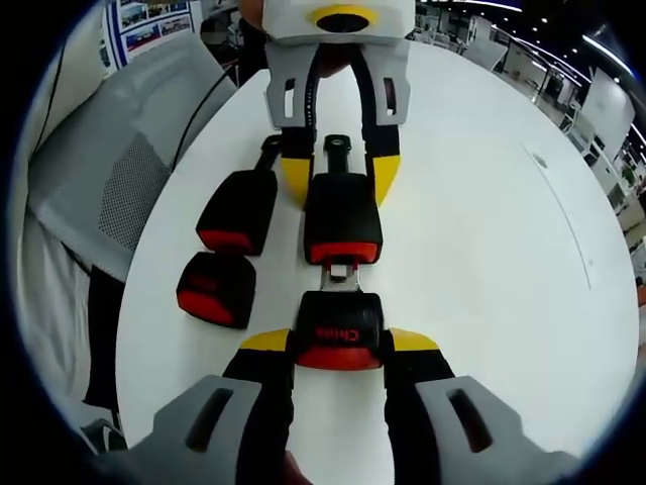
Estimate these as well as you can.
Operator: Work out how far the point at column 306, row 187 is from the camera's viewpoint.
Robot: 158 mm.
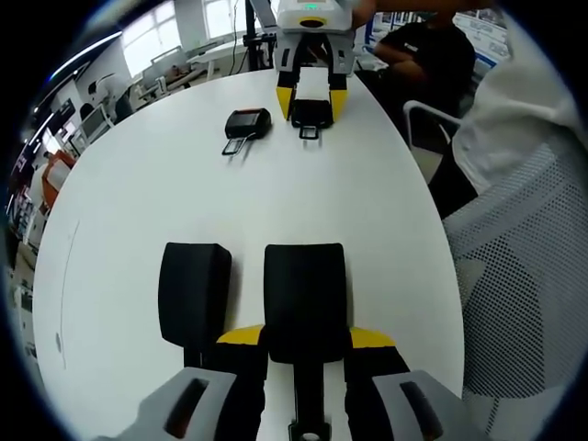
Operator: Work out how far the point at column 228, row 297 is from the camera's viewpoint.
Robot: 132 mm.
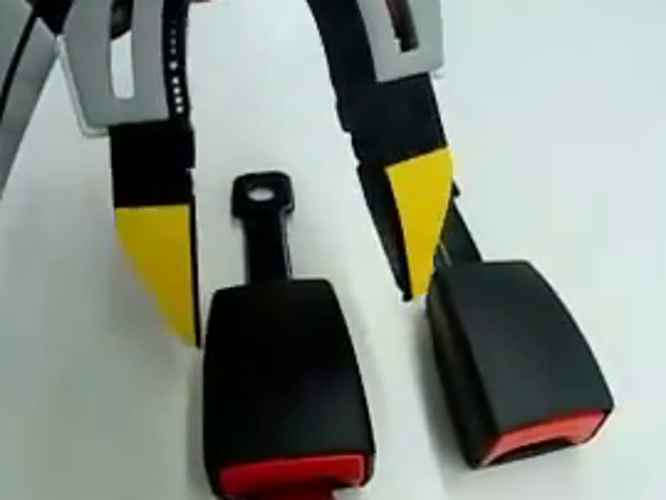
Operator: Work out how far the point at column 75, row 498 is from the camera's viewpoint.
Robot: 152 mm.
